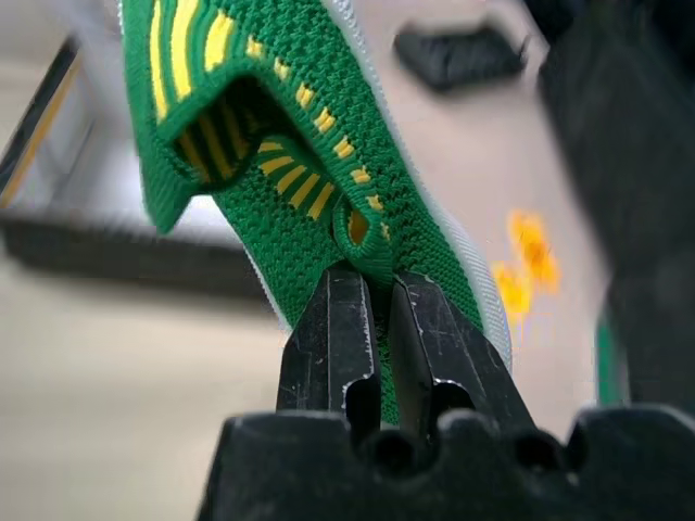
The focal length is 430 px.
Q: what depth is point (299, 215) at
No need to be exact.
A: ~0.10 meters.
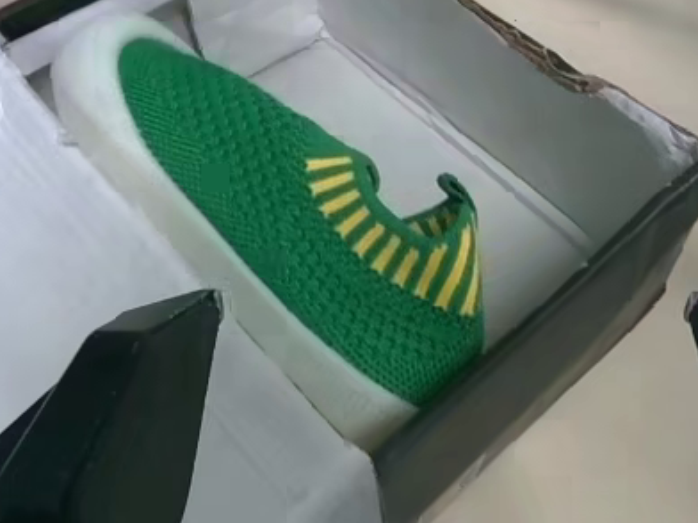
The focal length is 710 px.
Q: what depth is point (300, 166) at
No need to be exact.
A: ~0.17 meters.
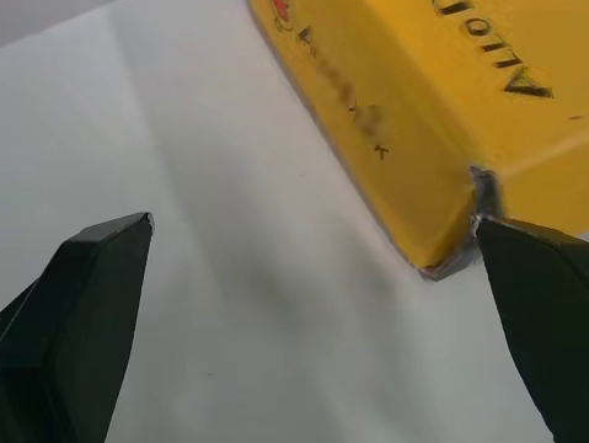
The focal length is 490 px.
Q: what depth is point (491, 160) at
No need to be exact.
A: ~0.12 meters.
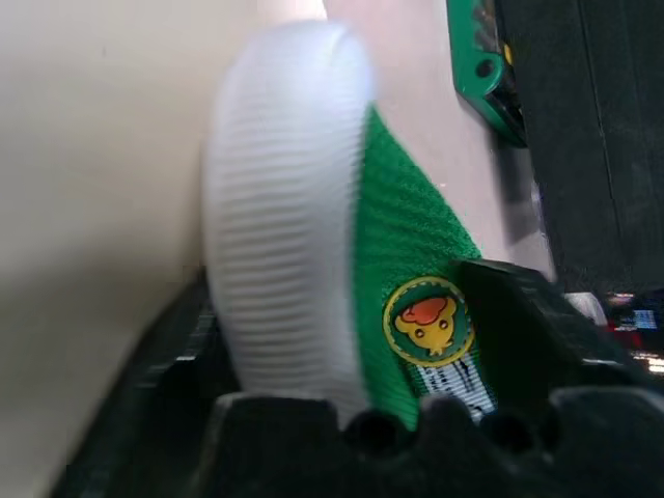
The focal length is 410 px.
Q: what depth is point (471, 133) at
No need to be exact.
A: ~0.29 meters.
